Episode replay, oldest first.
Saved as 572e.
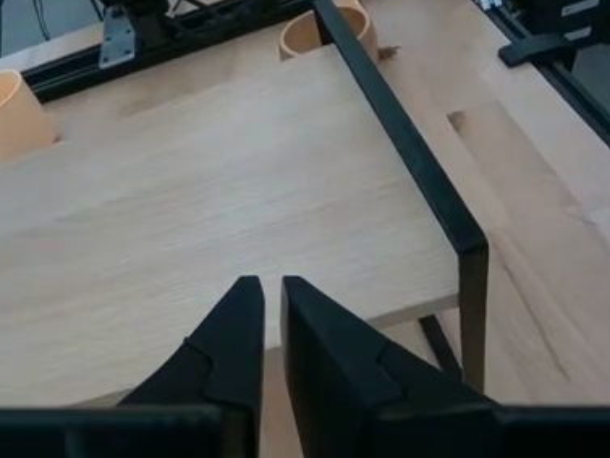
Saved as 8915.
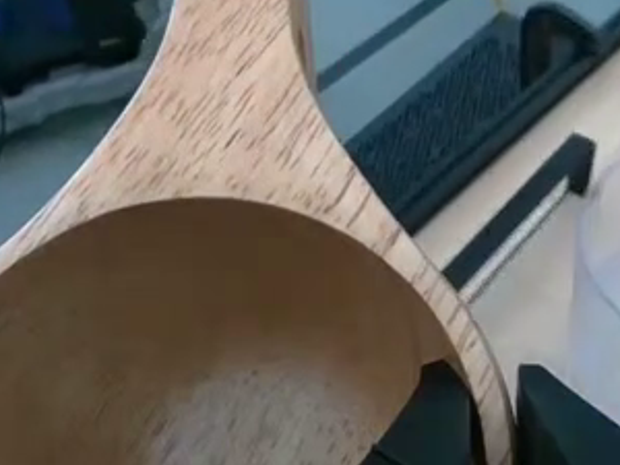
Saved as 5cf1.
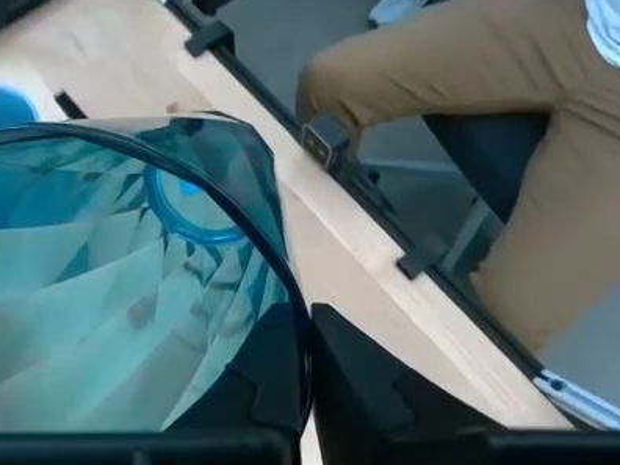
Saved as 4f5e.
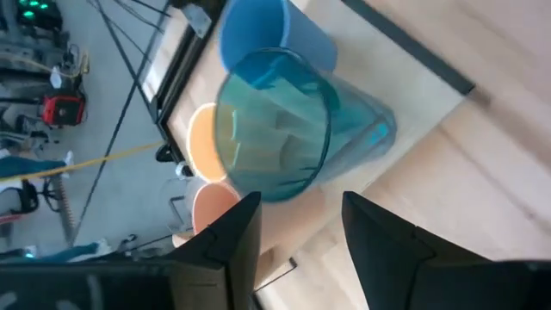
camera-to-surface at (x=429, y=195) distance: 38 cm
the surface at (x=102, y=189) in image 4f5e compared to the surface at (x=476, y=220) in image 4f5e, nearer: the surface at (x=476, y=220) in image 4f5e
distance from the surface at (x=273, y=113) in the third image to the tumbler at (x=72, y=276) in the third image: 49 cm
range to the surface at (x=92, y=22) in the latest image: 320 cm
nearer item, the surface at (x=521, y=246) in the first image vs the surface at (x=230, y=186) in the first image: the surface at (x=230, y=186) in the first image
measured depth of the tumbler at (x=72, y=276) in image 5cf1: 14 cm
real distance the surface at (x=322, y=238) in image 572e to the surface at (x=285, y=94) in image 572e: 12 cm
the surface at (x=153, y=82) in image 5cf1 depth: 62 cm
